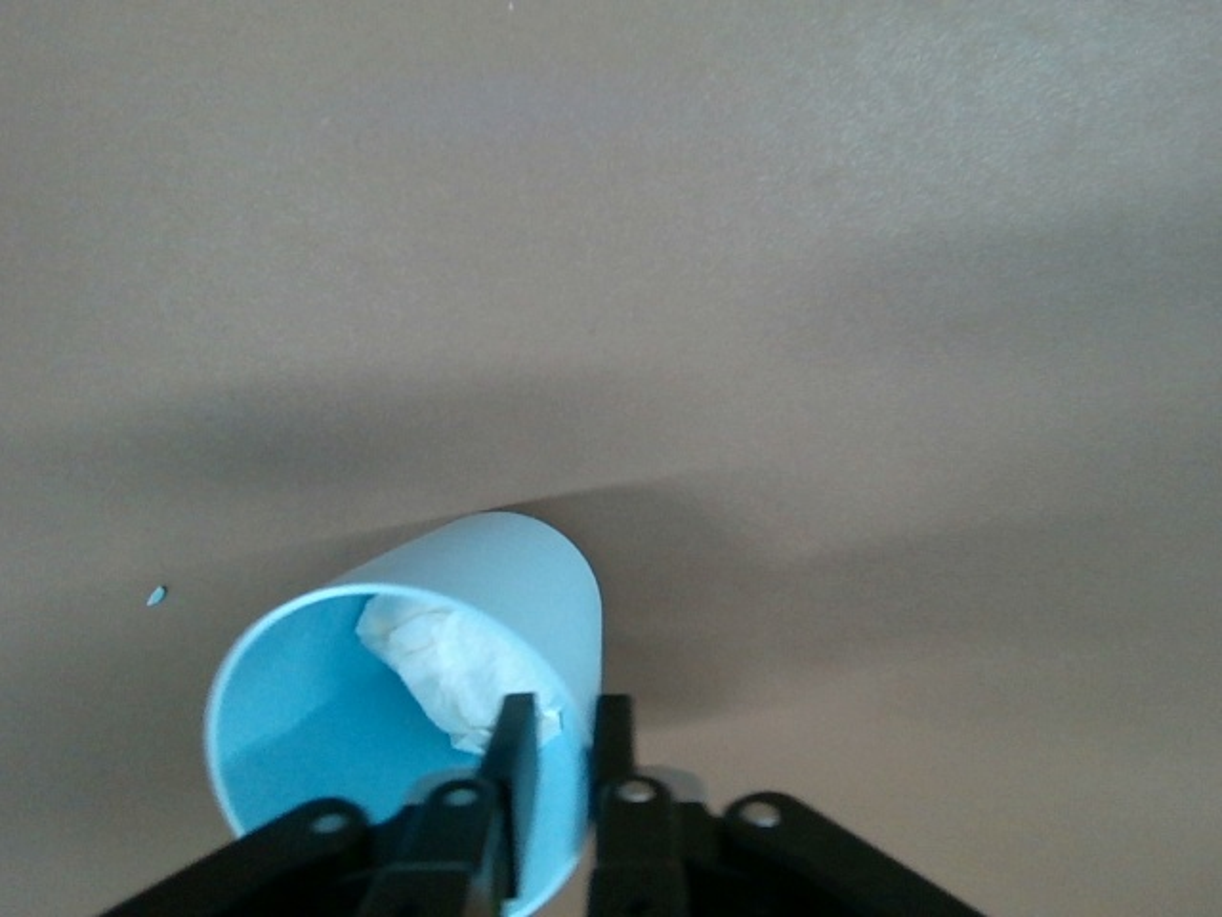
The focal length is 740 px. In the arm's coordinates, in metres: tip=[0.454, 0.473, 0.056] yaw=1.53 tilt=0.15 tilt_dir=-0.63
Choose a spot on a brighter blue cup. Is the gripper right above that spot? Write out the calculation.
Brighter blue cup: at (312, 717)
Where the gripper would land: (566, 730)
Offset right in the image ~ -0.060 m
Offset up in the image ~ 0.000 m
Image right, in the arm's axes = (cos(yaw), sin(yaw)) = (cos(1.53), sin(1.53)) = (0.041, 0.999)
Image up, in the arm's axes = (-sin(yaw), cos(yaw)) = (-0.999, 0.041)
Move = offset right * image right + offset up * image up = -0.060 * (0.041, 0.999) + 0.000 * (-0.999, 0.041) = (-0.002, -0.060) m
New position = tip + move = (0.454, 0.473) + (-0.002, -0.060) = (0.452, 0.413) m
Distance to move = sqrt((-0.002)**2 + (-0.060)**2) = 0.060 m
Lined up (within 0.02 m)? 0.060 >= 0.02, so no
